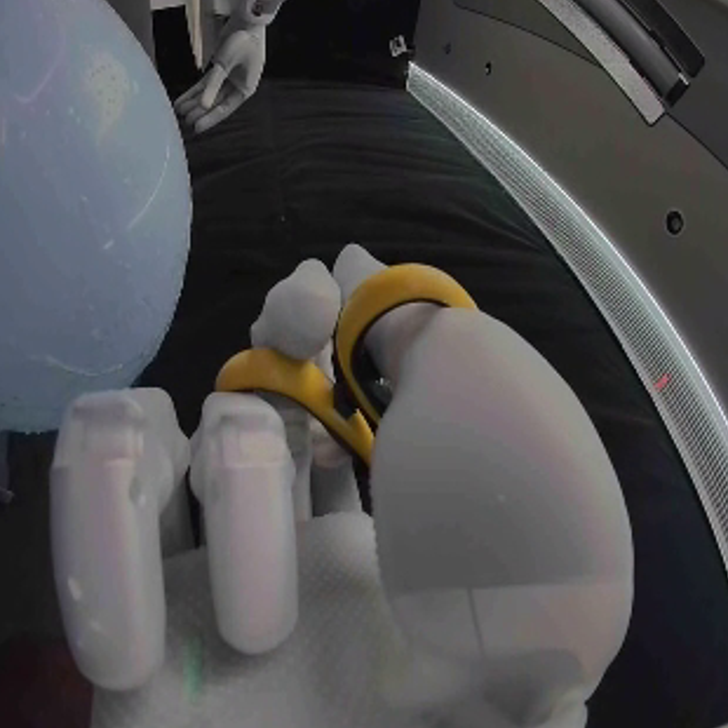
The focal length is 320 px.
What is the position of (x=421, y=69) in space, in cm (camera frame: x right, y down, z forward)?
(45.1, -184.5, 203.8)

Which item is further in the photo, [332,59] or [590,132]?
[332,59]

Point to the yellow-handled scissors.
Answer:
(365, 322)

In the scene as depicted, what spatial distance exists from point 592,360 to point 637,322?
28.4 centimetres

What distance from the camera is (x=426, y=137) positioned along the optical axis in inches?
66.93

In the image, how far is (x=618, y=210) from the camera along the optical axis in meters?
1.01

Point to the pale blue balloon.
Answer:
(31,200)

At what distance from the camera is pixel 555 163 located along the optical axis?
1255 millimetres

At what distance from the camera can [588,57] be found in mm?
948

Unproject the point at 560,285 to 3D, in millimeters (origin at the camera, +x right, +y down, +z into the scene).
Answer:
(835, -268, 1181)

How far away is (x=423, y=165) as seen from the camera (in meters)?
1.48

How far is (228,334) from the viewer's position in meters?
0.77

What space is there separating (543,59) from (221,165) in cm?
163.0

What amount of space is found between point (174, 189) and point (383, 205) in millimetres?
1190

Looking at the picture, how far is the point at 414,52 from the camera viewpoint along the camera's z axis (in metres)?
2.08

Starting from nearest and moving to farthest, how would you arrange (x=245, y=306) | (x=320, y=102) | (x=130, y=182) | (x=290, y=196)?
1. (x=130, y=182)
2. (x=245, y=306)
3. (x=290, y=196)
4. (x=320, y=102)

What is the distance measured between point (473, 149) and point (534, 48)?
61.7 centimetres

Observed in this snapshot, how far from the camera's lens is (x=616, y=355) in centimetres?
103.2

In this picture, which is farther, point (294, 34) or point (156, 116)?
point (294, 34)
